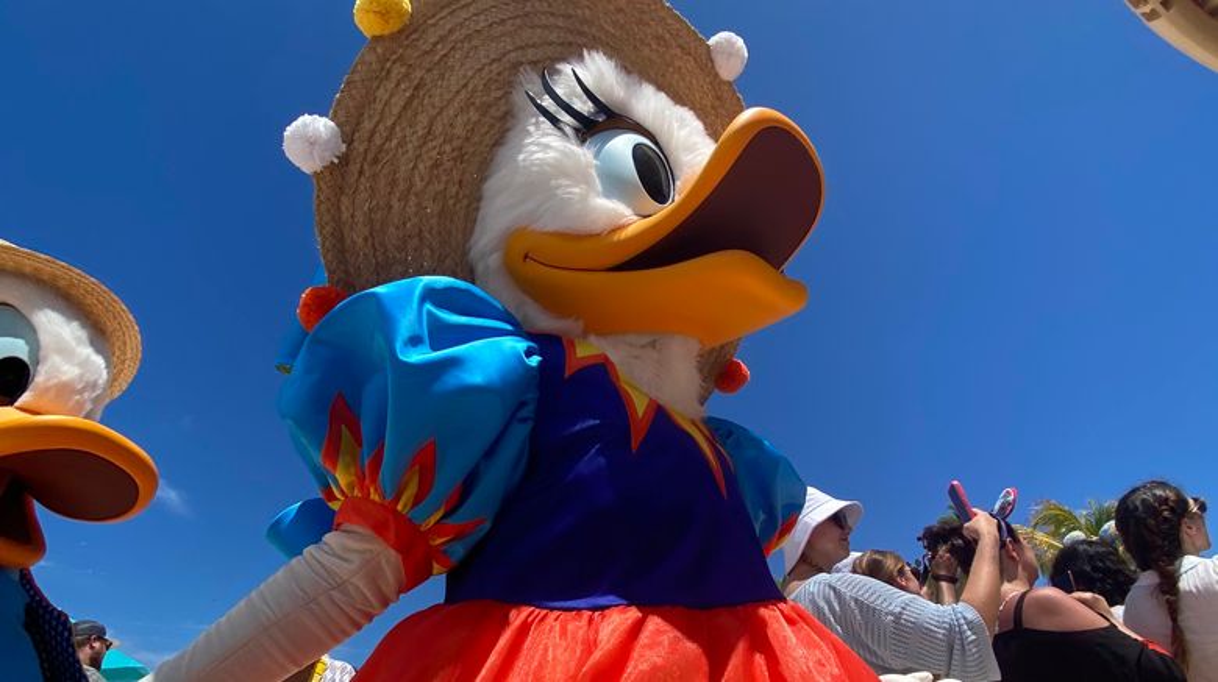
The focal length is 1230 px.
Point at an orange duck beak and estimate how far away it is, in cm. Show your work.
Pixel: (692, 247)
Edge pixels: (548, 309), (820, 188)
Span in pixels = √((820 - 548)² + (309 - 188)²) = 298 px
Real span ≈ 32.3 cm
Distance from the camera = focal length × real span / span in pixels = 1230 × 32.3 / 298 = 133.3 cm
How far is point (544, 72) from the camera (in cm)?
149.3
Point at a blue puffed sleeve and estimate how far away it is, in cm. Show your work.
Pixel: (414, 415)
Edge pixels: (414, 278), (420, 578)
Span in pixels = √((420 - 414)² + (578 - 278)²) = 300 px
Real span ≈ 29.5 cm
Distance from the camera = focal length × real span / span in pixels = 1230 × 29.5 / 300 = 121.0 cm
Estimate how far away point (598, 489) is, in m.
1.201
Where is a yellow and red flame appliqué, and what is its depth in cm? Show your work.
Pixel: (370, 481)
Edge pixels: (327, 433), (459, 539)
Span in pixels = √((459 - 327)² + (539 - 433)²) = 169 px
Real span ≈ 17.1 cm
Distance from the camera = focal length × real span / span in pixels = 1230 × 17.1 / 169 = 124.5 cm
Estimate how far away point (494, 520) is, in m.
1.224
